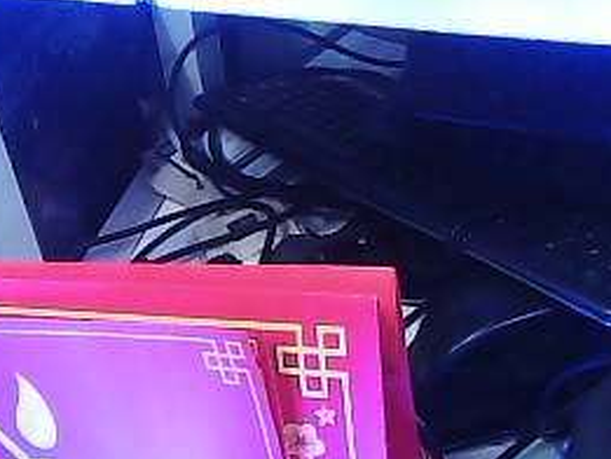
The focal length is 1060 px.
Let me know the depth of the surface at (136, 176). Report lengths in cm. 93.4 cm
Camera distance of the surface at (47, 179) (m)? 0.804 m
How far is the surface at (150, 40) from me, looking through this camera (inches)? 37.4 in
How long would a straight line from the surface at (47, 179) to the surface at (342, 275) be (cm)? 40.1 cm
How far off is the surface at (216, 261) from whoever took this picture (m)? 0.804 m
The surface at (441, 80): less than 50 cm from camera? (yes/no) No
